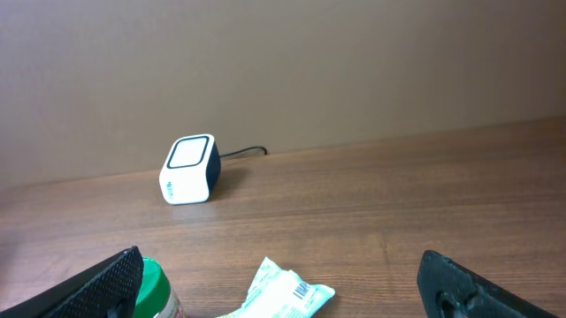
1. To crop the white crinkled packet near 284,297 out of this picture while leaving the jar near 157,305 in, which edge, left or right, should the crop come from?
right
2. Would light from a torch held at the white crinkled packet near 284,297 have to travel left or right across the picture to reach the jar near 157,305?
left
